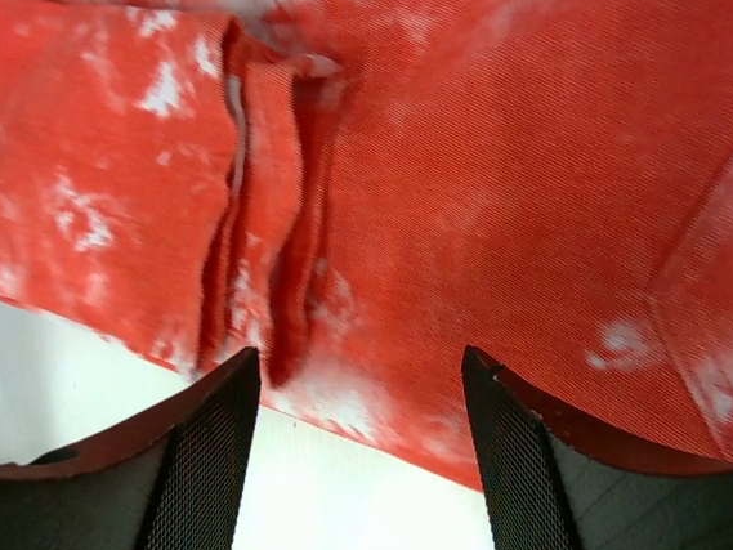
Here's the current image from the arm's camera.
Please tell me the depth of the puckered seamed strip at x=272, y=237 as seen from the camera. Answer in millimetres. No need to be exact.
183 mm
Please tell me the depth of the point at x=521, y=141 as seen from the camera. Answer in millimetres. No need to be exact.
148 mm
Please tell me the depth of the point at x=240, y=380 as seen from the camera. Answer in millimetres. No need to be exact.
126 mm
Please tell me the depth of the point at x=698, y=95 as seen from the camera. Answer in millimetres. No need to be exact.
128 mm
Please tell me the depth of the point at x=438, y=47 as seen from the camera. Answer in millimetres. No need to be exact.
157 mm
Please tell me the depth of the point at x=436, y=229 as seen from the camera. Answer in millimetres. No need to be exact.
160 mm
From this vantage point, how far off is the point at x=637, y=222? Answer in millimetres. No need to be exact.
136 mm
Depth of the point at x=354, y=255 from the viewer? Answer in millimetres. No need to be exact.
175 mm
